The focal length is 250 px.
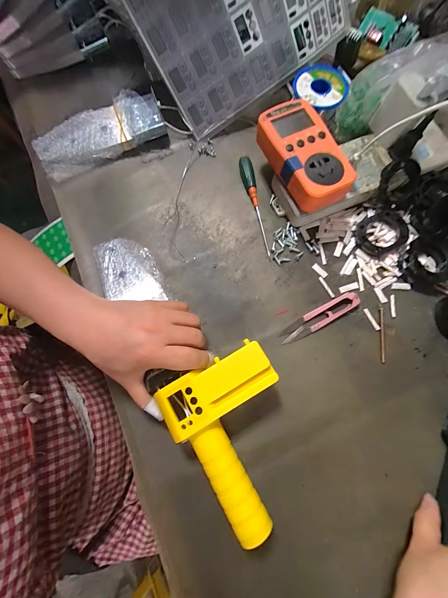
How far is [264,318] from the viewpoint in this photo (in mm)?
303

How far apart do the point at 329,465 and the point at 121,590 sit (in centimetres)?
109.0

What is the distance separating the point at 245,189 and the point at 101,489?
1.387 feet

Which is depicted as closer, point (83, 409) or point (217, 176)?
point (83, 409)

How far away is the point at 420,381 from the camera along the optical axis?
0.284 m

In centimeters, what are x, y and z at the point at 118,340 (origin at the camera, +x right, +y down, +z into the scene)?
(-9.3, 3.7, 22.2)

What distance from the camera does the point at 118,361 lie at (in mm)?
228

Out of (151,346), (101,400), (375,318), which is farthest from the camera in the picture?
(101,400)

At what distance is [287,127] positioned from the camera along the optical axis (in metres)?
0.289

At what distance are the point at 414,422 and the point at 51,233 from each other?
1.610 feet

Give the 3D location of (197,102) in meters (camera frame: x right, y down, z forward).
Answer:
(-0.036, -0.262, 0.339)

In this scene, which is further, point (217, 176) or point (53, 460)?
point (217, 176)

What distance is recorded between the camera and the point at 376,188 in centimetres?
31.3

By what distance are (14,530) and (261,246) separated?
0.333 meters

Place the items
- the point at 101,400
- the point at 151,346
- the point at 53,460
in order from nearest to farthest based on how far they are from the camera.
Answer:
the point at 151,346, the point at 53,460, the point at 101,400

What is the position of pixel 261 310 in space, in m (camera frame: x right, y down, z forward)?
(0.045, 0.014, 0.305)

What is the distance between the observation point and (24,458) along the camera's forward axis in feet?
0.665

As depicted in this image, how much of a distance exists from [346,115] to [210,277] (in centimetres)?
29.5

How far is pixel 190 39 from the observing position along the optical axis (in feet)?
1.005

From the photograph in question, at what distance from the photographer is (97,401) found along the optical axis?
1.086 ft

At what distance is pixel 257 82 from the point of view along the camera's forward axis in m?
0.337

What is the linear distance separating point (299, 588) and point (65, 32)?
2.383 feet

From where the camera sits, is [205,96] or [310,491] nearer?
[310,491]
